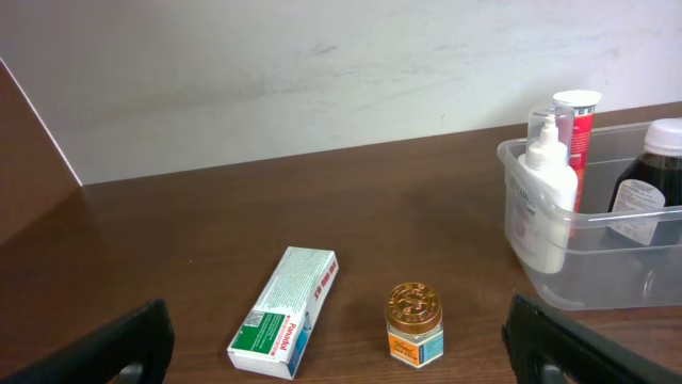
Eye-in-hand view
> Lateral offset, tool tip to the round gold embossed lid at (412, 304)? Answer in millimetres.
50 mm right
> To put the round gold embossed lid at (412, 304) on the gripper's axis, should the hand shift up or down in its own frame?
down
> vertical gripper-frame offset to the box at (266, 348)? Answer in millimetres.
147 mm down
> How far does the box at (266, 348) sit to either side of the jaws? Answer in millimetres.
56 mm left
